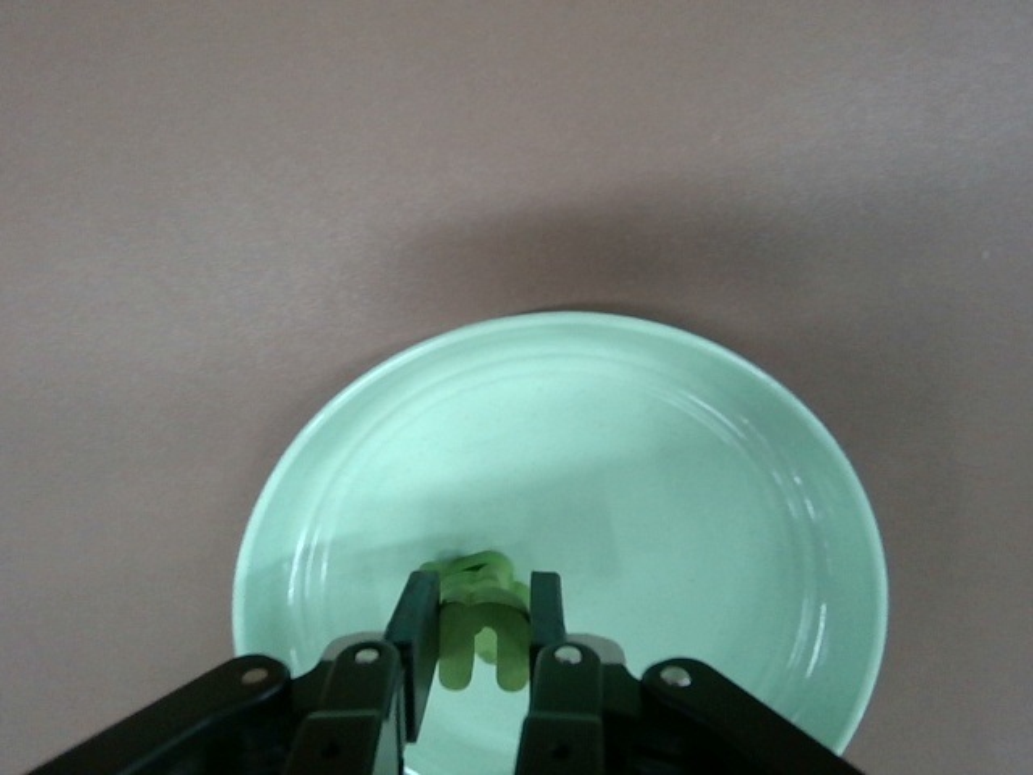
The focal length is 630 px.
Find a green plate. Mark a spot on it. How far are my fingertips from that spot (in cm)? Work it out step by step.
Where the fingertips would meet: at (482, 631), depth ~ 16.4 cm
Green plate: at (610, 451), depth ~ 20.3 cm
Forward = object depth - fingertip depth = 20.3 - 16.4 = 3.9 cm
Right of the fingertips ~ 3.9 cm
Down from the fingertips ~ -4.4 cm
Total distance = sqrt(forward**2 + right**2 + down**2) = sqrt(3.9**2 + 3.9**2 + (-4.4)**2) = 7.1 cm
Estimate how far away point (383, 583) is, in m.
0.211
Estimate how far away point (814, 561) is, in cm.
20.1
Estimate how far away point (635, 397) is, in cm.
19.8
